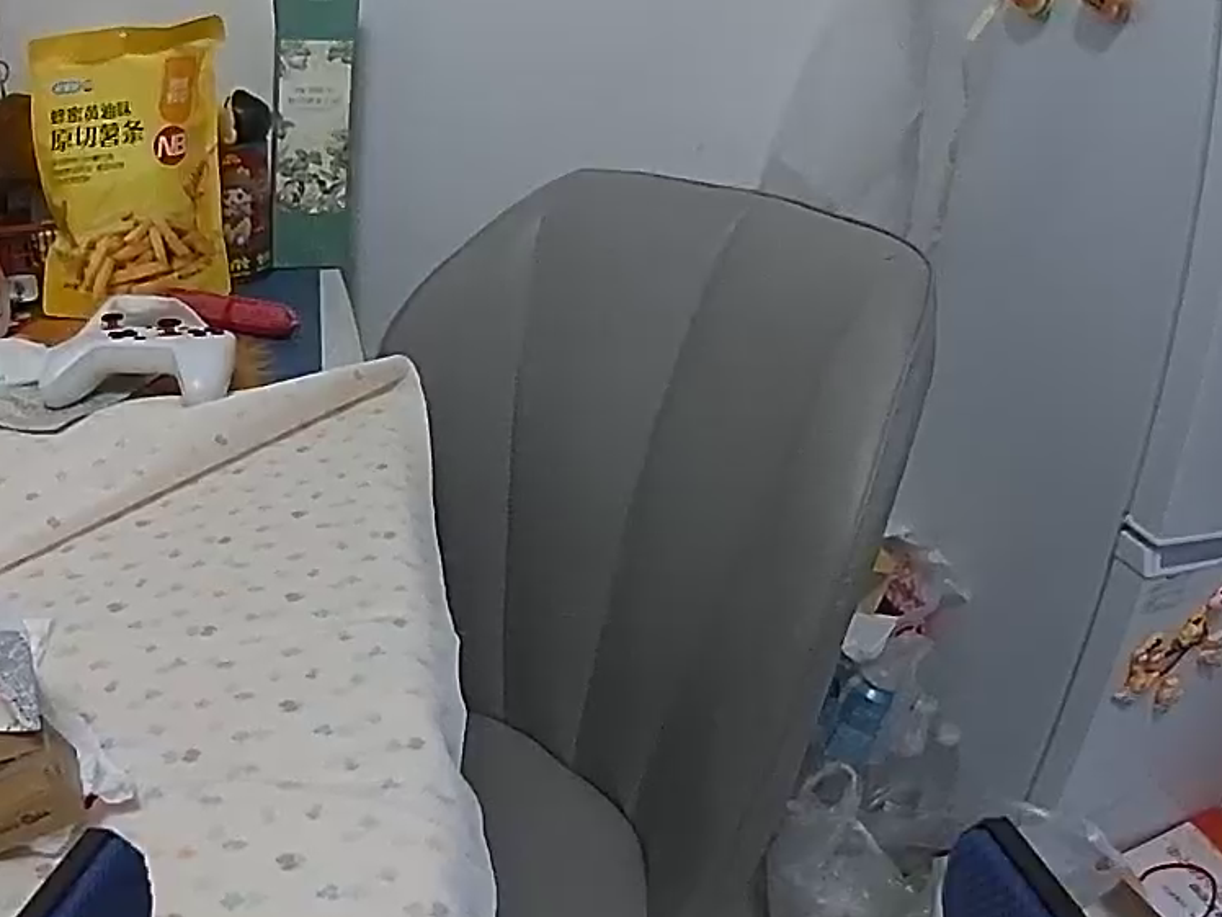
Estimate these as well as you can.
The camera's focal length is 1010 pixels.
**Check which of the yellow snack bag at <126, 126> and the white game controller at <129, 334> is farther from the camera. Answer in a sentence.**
That's the yellow snack bag.

